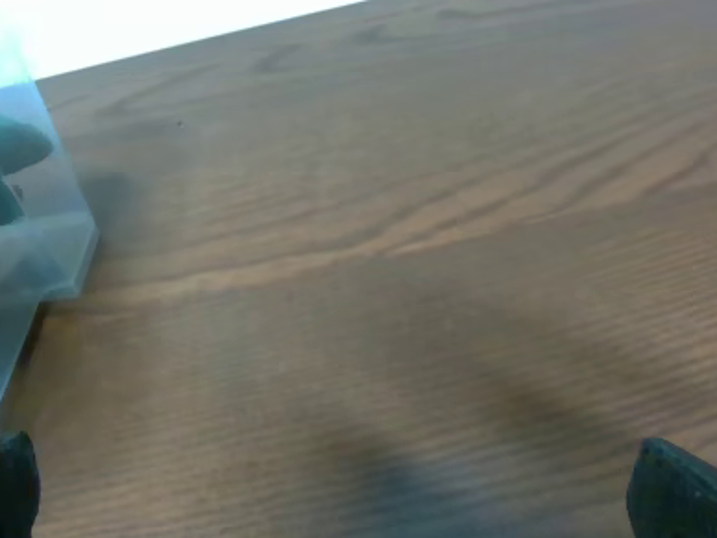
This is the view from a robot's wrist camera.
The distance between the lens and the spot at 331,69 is 19.0in.
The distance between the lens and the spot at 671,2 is 18.6in.
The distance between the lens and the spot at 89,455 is 10.4in.
